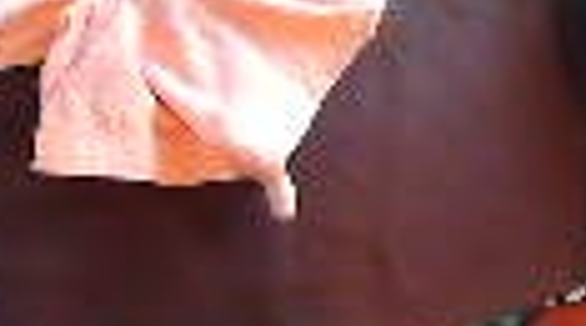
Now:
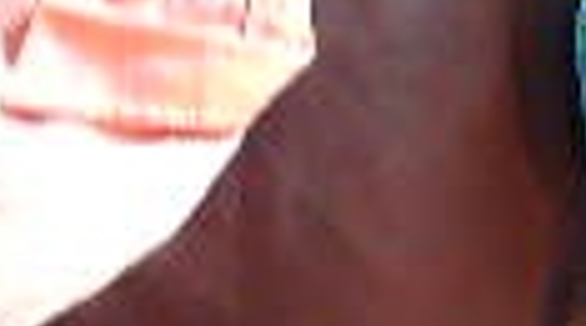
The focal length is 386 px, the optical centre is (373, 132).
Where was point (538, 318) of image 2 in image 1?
[578, 210]
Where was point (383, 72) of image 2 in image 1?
[473, 3]
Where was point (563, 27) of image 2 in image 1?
out of view
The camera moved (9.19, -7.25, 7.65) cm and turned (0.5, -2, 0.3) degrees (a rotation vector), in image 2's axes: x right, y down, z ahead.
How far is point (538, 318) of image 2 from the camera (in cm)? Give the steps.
Match in image 1: (578, 210)
Lens distortion: too large to triangulate
Depth ≈ 29.2 cm
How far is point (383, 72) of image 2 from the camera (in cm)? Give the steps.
Match in image 1: (473, 3)
Lens distortion: too large to triangulate
Depth ≈ 24.5 cm
